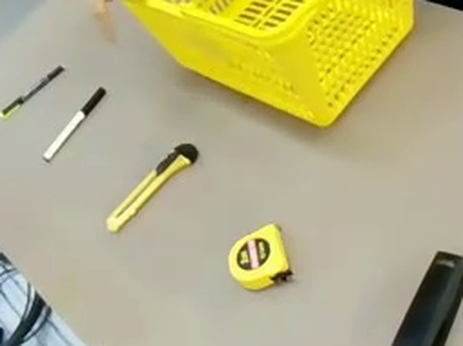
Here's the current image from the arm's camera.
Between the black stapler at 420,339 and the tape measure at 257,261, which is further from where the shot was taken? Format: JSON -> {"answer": "tape measure"}
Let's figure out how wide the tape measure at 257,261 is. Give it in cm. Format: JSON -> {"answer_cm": 6.1}
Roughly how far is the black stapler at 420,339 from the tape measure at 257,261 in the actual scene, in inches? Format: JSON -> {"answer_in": 7.6}
